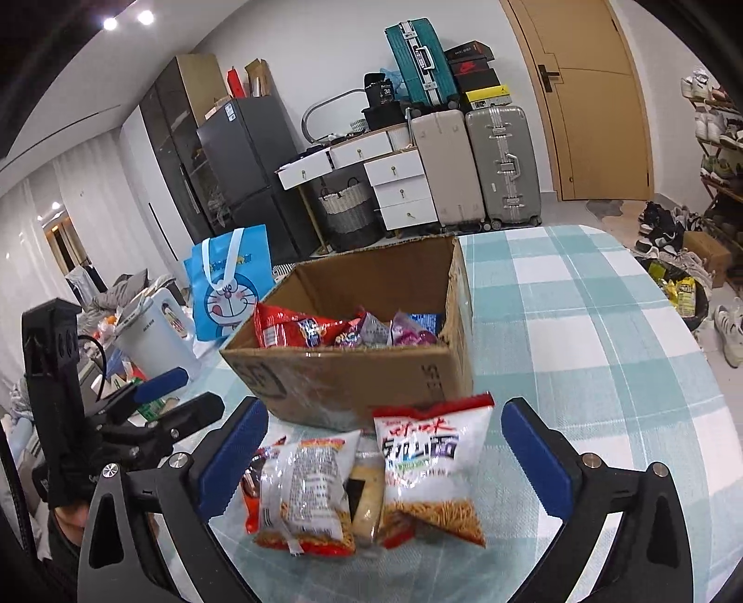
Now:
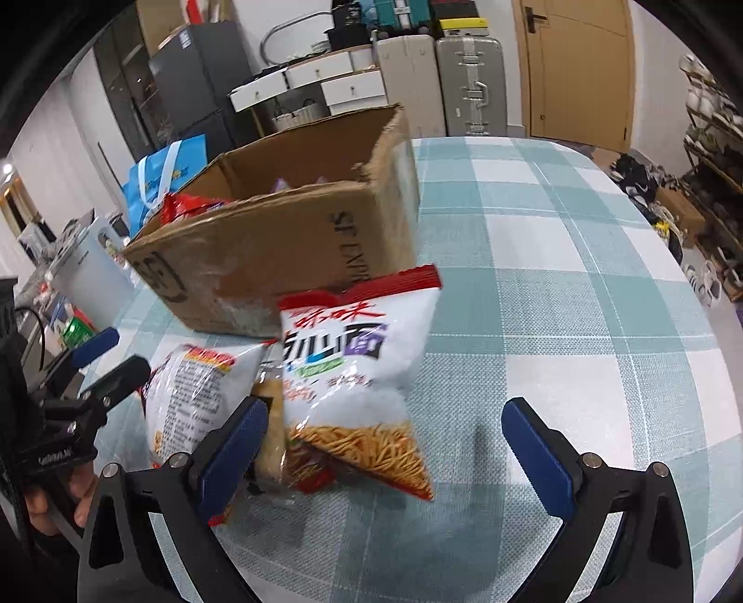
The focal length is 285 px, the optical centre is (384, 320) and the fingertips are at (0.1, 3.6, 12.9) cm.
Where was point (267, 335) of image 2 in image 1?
[352, 430]
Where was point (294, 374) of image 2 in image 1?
[394, 468]
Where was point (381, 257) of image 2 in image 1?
[454, 389]
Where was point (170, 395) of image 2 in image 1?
[292, 472]
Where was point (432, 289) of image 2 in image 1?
[487, 407]
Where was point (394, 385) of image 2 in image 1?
[463, 474]
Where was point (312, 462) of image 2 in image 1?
[400, 524]
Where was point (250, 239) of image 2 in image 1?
[354, 371]
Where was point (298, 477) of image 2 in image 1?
[386, 535]
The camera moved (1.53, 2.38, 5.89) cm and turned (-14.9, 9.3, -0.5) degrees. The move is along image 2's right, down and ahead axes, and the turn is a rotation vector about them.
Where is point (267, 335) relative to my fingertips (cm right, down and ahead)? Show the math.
In image 1: (352, 430)
Lens distortion: too large to triangulate
Depth: about 19.1 cm
Right of the camera: about -8.4 cm
Down from the camera: about 1.1 cm
Offset = (right, down, depth) - fingertips = (-8.4, 1.1, 19.1) - (0.1, 3.6, 12.9) = (-8.5, -2.5, 6.2) cm
Between the fingers? no
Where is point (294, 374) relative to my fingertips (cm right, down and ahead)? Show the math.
In image 1: (394, 468)
Lens distortion: too large to triangulate
Depth: about 11.1 cm
Right of the camera: about -3.7 cm
Down from the camera: about 2.2 cm
Offset = (right, down, depth) - fingertips = (-3.7, 2.2, 11.1) - (0.1, 3.6, 12.9) = (-3.8, -1.4, -1.8) cm
Between the fingers? no
